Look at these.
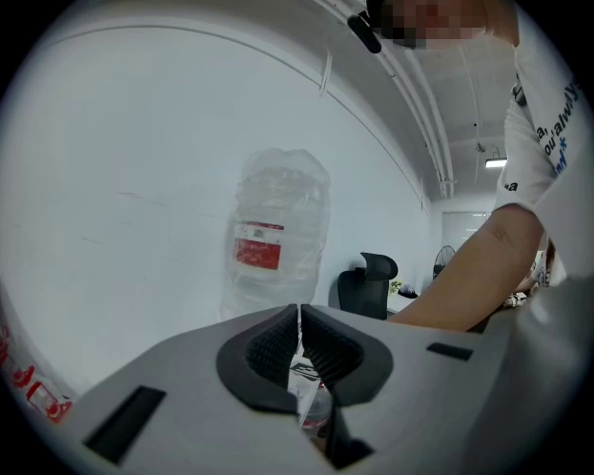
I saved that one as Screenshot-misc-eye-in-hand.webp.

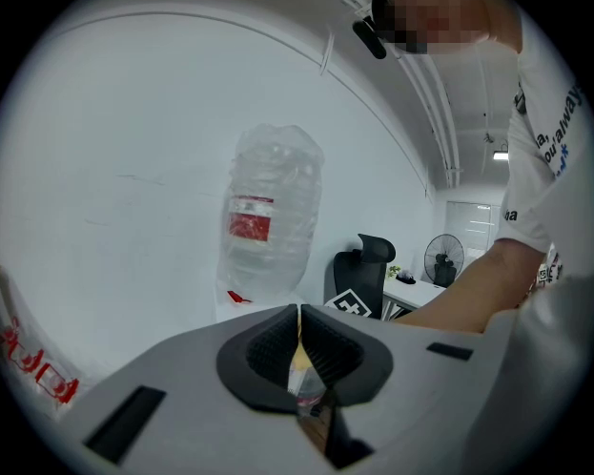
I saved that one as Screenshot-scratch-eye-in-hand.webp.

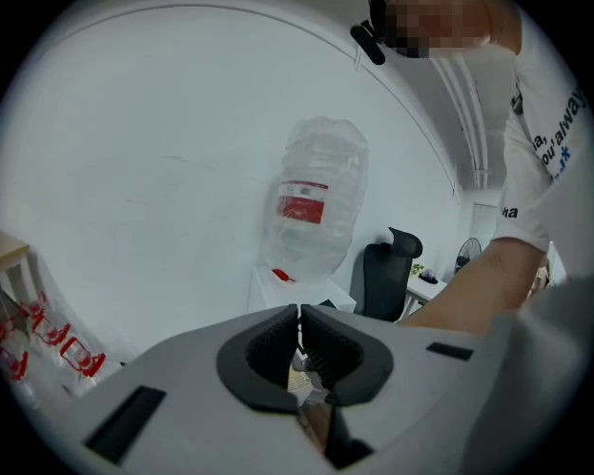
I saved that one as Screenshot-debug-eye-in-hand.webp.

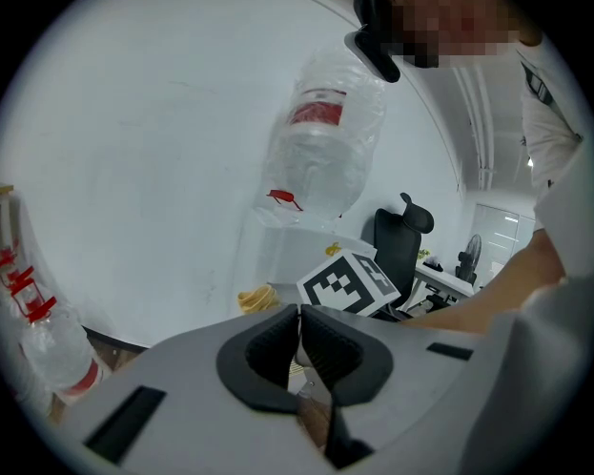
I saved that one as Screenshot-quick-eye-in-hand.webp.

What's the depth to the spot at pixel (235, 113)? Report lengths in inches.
12.8 in

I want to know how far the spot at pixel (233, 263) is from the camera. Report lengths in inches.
17.8 in

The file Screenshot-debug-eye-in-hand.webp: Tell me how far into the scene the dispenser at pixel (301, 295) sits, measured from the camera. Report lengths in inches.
15.0 in

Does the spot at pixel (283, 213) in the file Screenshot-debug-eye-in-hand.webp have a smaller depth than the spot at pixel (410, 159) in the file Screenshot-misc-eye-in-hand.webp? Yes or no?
yes

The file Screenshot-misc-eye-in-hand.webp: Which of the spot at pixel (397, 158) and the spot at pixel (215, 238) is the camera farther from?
the spot at pixel (397, 158)

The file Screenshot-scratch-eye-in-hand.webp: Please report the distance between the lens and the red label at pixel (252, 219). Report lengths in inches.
11.7 in

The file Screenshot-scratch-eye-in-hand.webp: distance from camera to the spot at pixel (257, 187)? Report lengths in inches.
11.4 in

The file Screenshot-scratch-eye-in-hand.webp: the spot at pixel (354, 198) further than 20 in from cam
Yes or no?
yes

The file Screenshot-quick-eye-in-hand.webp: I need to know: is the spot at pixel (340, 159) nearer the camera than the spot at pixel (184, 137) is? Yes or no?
yes

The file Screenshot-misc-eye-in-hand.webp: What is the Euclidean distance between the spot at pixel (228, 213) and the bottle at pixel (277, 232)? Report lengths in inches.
9.8 in

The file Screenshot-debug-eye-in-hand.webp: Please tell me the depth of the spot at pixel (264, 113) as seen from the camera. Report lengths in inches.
16.5 in

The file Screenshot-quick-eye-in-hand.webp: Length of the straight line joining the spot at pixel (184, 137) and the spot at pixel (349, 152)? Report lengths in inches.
17.4 in

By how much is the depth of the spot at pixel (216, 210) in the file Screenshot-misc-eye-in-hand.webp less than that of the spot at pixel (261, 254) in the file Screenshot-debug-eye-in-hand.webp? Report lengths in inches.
4.2 in

